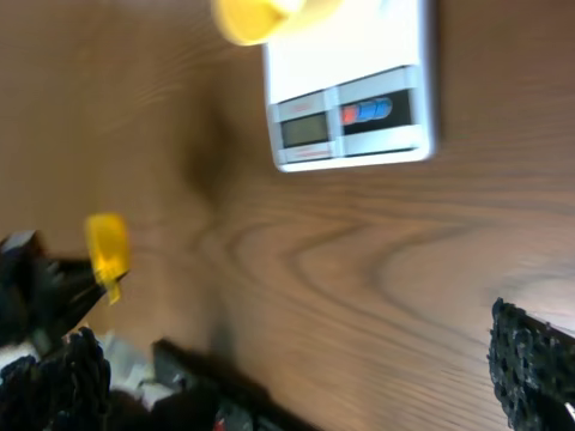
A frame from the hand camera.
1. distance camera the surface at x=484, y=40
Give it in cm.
23 centimetres
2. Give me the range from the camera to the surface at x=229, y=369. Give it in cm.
49 centimetres
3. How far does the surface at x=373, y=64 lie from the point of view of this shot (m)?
0.26 metres
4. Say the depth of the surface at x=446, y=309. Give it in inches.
10 inches
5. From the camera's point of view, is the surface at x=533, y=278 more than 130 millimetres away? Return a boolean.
true
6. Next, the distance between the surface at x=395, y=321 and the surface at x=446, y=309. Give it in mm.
43 millimetres
